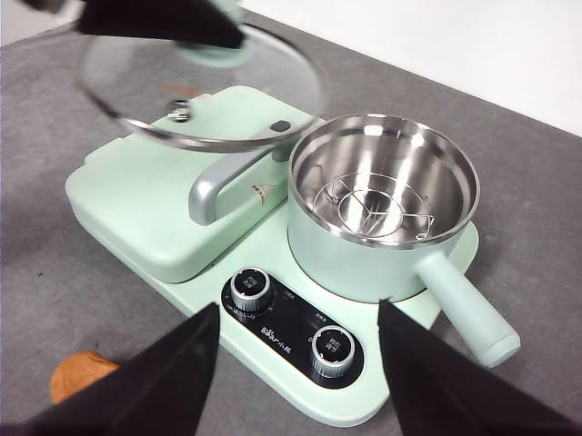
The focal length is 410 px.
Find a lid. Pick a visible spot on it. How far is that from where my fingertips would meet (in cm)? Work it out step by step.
Where the fingertips would meet: pixel (301, 315), depth ≈ 12.3 cm
Lid: pixel (158, 81), depth ≈ 64.4 cm
Ahead = object depth − fingertip depth = 64.4 − 12.3 = 52.1 cm
Right of the fingertips ≈ -21.9 cm
Down from the fingertips ≈ -24.2 cm
Straight-line distance = √(ahead² + right² + down²) = √(52.1² + (-21.9)² + (-24.2)²) = 61.5 cm
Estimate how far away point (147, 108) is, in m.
0.607
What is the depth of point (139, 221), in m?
0.365
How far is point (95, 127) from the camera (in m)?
0.589
